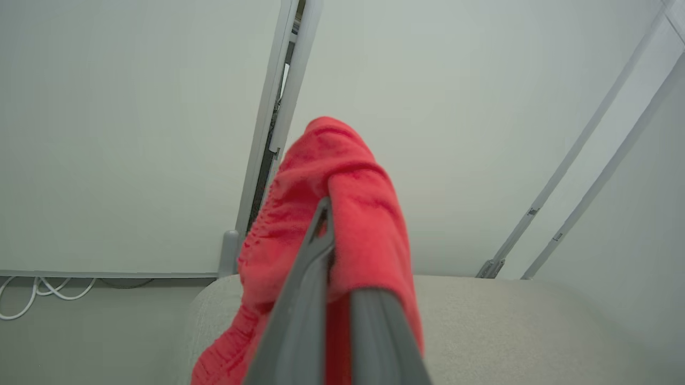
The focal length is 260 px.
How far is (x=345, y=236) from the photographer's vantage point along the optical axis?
0.230 feet

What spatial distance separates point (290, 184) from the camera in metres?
0.103

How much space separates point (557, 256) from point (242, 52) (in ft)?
4.185

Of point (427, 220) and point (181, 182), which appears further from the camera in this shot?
point (427, 220)

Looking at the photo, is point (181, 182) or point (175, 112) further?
point (181, 182)

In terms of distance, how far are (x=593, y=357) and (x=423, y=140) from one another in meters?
0.648

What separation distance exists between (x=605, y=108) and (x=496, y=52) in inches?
22.61

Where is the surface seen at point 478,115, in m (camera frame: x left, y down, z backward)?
(-0.404, -0.219, -0.753)

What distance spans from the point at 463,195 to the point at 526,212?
0.380 meters

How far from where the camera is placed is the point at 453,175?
2.782ft

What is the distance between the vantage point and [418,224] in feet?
3.018

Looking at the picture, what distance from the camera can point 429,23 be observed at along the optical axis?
0.585 m

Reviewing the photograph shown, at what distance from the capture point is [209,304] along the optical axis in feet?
1.362

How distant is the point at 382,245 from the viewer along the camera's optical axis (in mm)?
69

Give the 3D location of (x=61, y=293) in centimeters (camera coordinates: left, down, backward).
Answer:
(72.9, 27.2, -64.4)

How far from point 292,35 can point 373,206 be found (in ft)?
1.891

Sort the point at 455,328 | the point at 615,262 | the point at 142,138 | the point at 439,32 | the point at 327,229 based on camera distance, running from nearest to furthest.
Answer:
1. the point at 327,229
2. the point at 455,328
3. the point at 142,138
4. the point at 439,32
5. the point at 615,262

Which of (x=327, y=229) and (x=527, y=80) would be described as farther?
(x=527, y=80)

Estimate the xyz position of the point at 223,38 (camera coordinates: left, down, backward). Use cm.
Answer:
(22.5, -29.6, -50.1)

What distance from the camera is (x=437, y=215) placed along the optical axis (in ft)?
3.028

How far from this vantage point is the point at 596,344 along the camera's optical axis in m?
0.599

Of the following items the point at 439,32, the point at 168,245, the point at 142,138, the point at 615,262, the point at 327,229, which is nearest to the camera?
the point at 327,229

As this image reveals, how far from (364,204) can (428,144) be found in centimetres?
73.8
